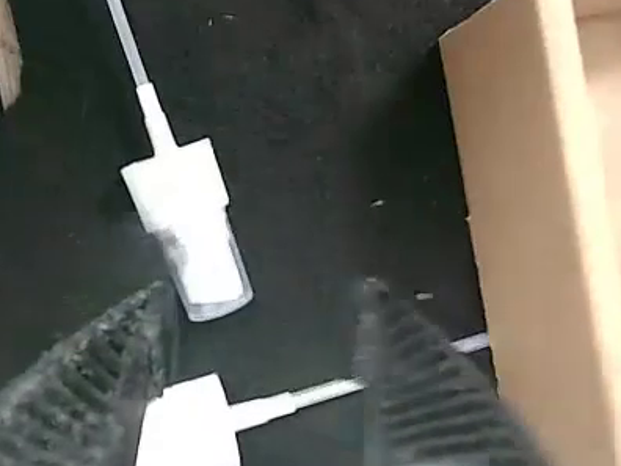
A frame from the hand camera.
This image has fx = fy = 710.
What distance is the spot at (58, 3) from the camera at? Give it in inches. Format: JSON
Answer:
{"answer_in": 7.0}
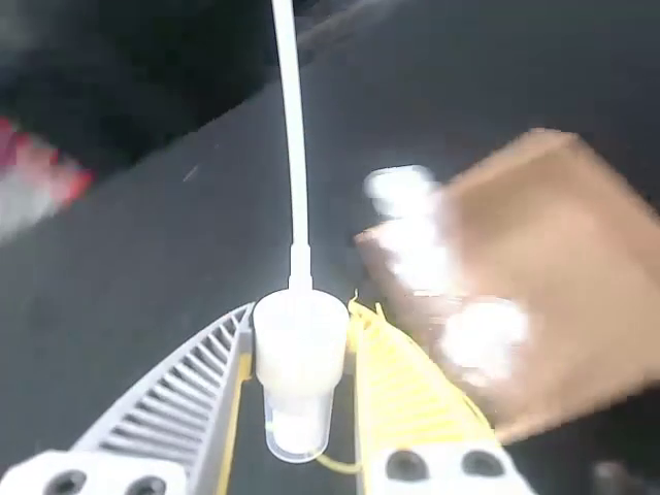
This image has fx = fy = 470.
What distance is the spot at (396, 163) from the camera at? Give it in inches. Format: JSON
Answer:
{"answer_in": 17.3}
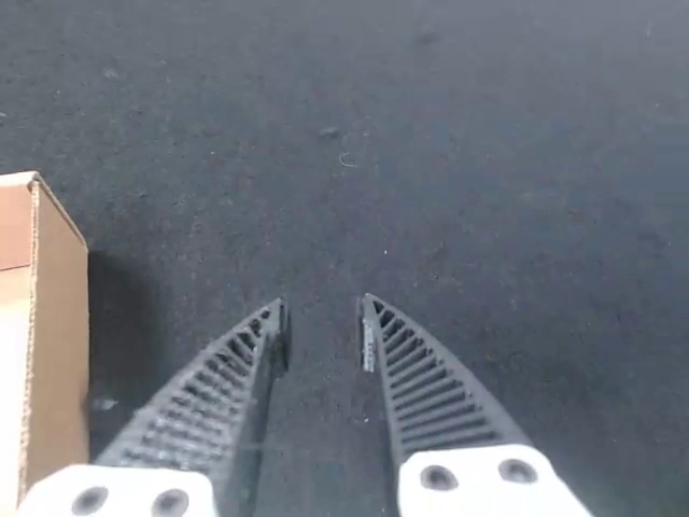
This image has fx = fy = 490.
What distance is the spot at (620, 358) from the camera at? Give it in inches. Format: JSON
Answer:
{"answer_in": 8.1}
